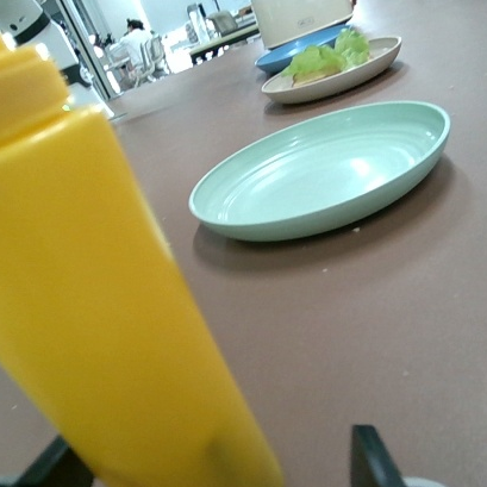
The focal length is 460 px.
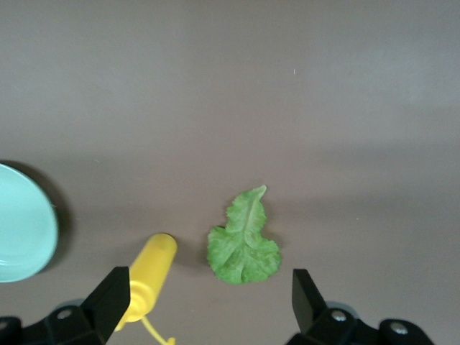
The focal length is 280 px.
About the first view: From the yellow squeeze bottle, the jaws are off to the right as seen in the photo.
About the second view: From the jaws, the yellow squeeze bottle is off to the left as seen in the photo.
